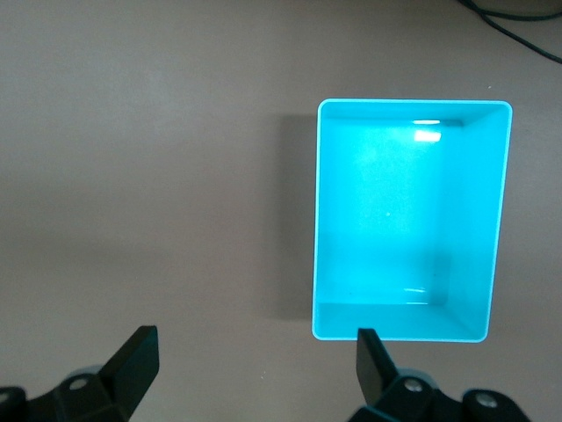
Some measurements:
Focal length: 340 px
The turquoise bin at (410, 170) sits 52.9 centimeters from the camera.
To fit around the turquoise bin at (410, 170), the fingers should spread 25.1 centimeters.
